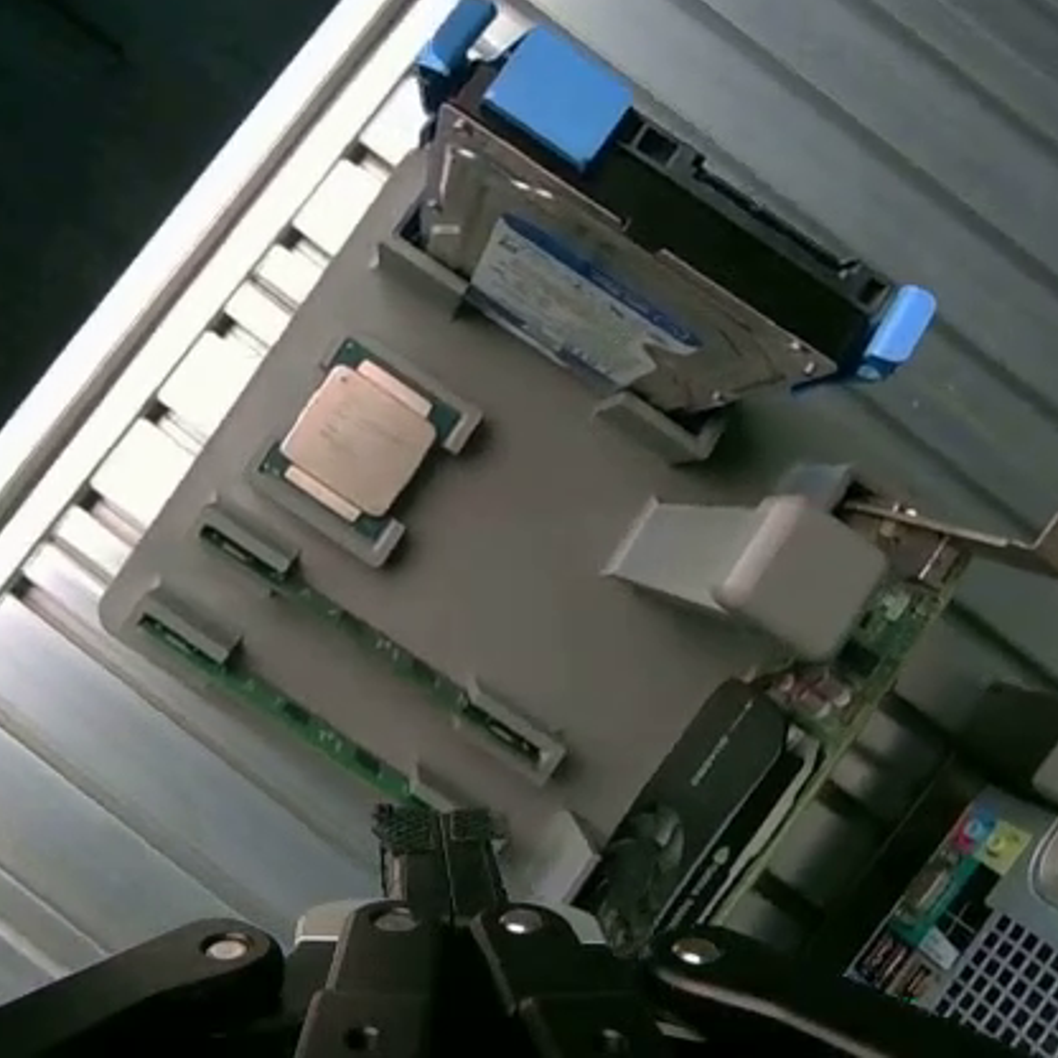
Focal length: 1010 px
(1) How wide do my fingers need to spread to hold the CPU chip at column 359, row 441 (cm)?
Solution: Approximately 4.4 cm.
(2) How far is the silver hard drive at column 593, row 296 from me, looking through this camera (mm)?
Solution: I'd estimate 259 mm.
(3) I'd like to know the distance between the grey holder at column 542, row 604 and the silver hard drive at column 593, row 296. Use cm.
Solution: roughly 13.3 cm
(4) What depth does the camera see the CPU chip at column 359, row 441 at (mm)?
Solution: About 342 mm.
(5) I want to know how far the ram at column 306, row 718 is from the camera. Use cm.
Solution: Roughly 34.0 cm from the viewpoint.
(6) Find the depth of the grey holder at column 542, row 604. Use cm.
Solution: Estimated at 35.4 cm.
